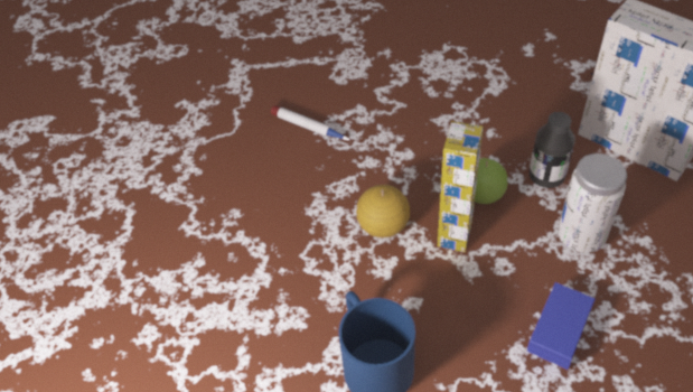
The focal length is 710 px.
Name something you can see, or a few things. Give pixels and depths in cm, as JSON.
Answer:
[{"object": "bottle", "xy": [552, 151], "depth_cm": 92.9}, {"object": "block", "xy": [560, 325], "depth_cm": 81.9}, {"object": "jar", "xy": [592, 202], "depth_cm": 83.0}, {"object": "box", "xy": [458, 185], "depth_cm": 82.7}]

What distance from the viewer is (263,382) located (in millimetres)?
829

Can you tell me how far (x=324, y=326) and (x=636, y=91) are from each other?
1.695 feet

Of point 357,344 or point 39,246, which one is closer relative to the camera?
point 357,344

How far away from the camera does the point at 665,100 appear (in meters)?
0.905

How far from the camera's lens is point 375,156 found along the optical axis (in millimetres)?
1043

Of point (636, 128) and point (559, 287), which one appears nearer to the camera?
point (559, 287)

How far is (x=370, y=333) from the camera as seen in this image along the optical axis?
83.4 cm

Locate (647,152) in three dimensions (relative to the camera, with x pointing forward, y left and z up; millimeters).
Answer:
(981, -429, 61)

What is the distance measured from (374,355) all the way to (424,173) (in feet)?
0.970

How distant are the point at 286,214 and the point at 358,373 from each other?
297 mm

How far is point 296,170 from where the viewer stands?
3.393 ft

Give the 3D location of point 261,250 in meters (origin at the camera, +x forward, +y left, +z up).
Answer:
(0.948, 0.112, -0.072)

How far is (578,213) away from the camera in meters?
0.858

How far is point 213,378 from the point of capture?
837 millimetres

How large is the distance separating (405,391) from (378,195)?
246 mm

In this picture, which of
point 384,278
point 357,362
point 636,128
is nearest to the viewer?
point 357,362

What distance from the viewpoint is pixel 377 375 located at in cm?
74.6
